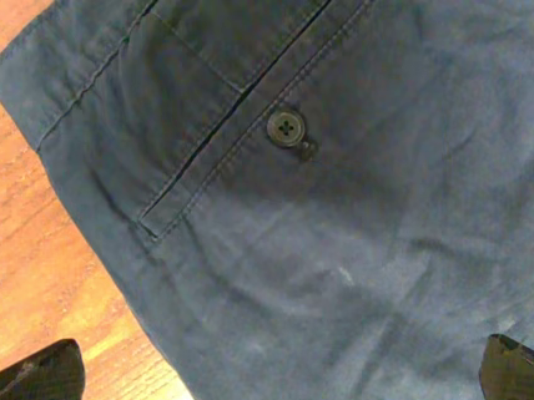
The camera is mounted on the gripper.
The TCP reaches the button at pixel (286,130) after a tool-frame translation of 0.3 cm right, 3.7 cm up and 9.4 cm forward.
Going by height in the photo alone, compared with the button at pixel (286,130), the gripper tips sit lower.
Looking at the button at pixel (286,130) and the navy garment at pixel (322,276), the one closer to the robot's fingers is the navy garment.
